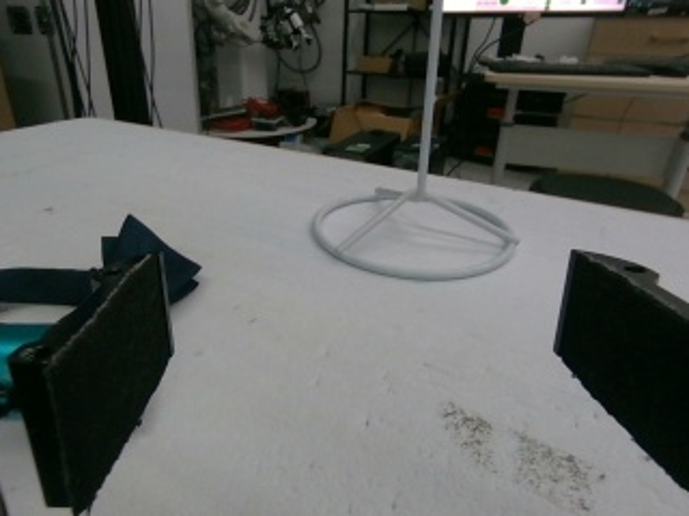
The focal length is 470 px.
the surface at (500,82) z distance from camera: 1.323m
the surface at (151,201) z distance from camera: 0.365m
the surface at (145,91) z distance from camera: 1.339m
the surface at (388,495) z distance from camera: 0.147m
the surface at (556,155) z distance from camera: 1.811m
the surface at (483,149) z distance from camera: 2.695m
